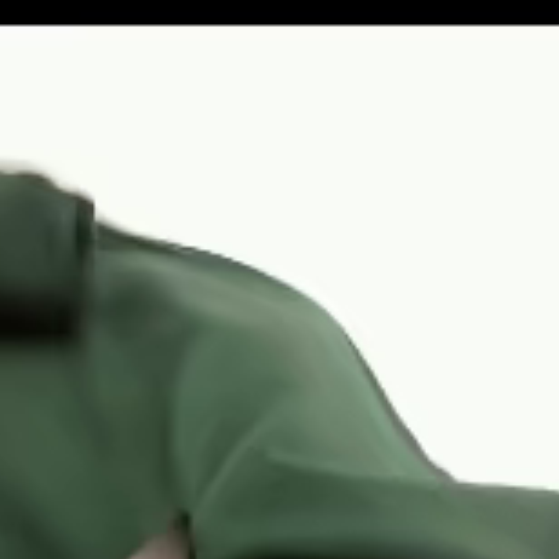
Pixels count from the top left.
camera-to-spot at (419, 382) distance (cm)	48.7
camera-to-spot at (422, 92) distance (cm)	55.4
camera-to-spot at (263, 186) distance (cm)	57.5
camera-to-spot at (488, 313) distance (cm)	48.8
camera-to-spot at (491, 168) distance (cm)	51.9
